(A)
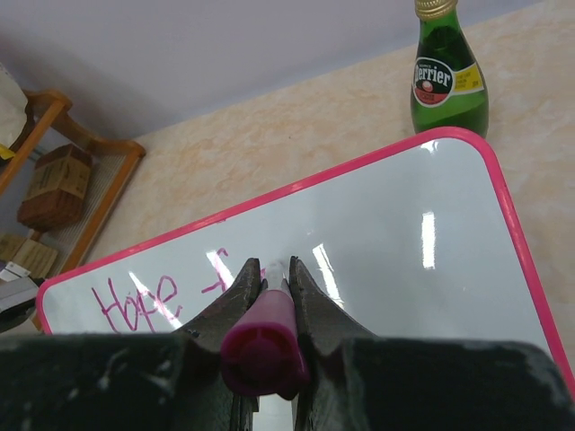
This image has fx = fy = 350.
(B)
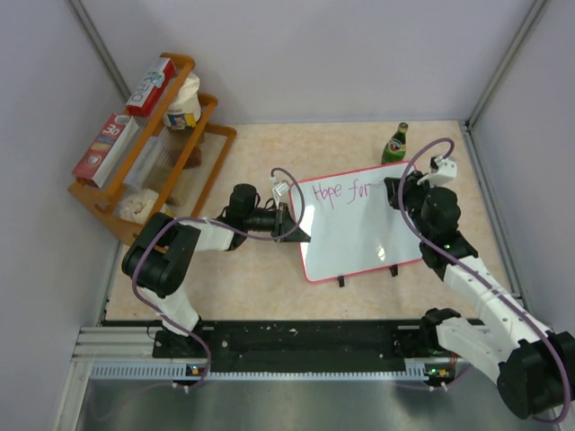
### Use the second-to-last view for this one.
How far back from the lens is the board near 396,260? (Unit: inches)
7.6 in

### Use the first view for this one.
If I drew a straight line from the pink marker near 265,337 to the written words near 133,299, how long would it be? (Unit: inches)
8.7 in

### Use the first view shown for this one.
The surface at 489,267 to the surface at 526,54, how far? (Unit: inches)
14.1 in

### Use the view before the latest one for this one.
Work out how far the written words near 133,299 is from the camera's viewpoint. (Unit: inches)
10.0 in

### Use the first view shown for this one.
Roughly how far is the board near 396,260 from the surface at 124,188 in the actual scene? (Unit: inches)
23.4 in

